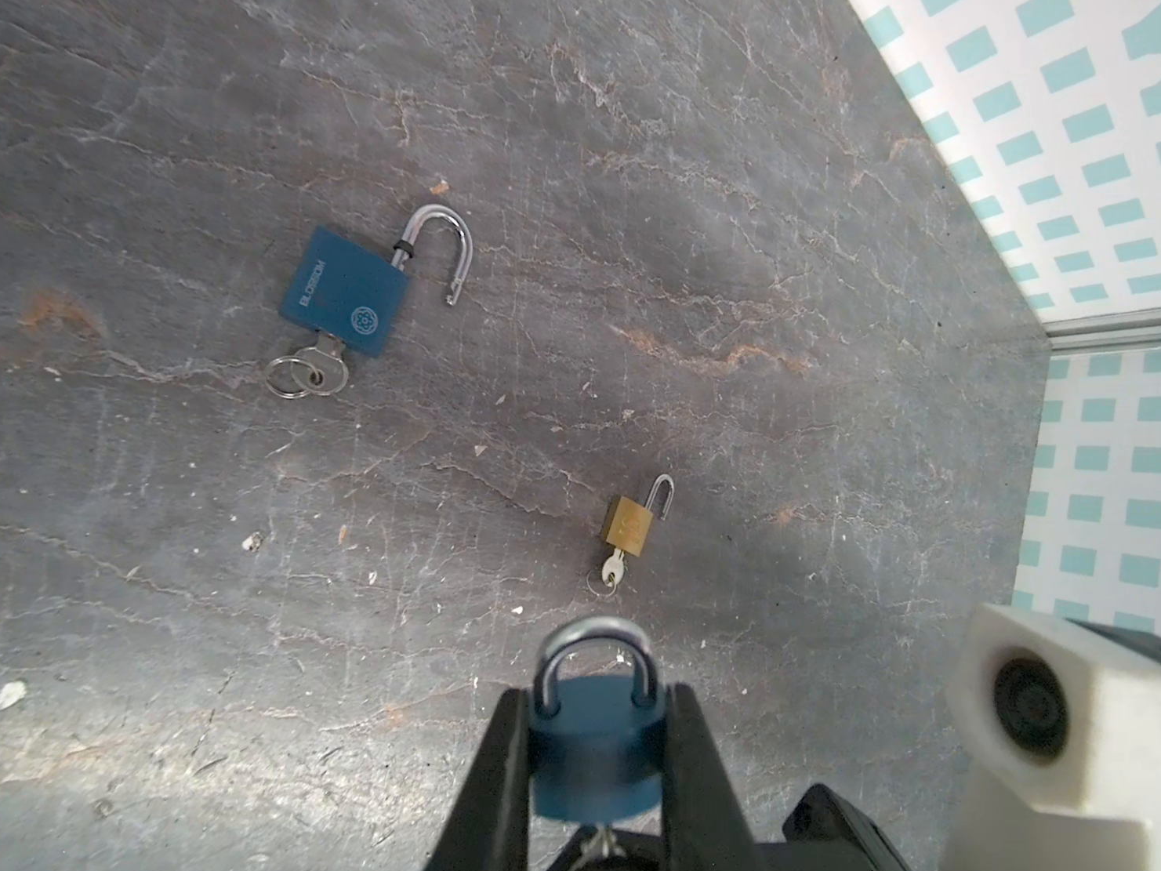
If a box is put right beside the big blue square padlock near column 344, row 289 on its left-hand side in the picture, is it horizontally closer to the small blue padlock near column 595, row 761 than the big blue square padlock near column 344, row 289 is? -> no
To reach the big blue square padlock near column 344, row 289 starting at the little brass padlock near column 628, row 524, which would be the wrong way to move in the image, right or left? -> right
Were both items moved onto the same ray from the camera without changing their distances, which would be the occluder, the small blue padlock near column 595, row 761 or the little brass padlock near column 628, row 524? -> the small blue padlock
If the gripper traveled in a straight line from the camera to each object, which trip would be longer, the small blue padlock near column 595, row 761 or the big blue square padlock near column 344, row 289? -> the big blue square padlock
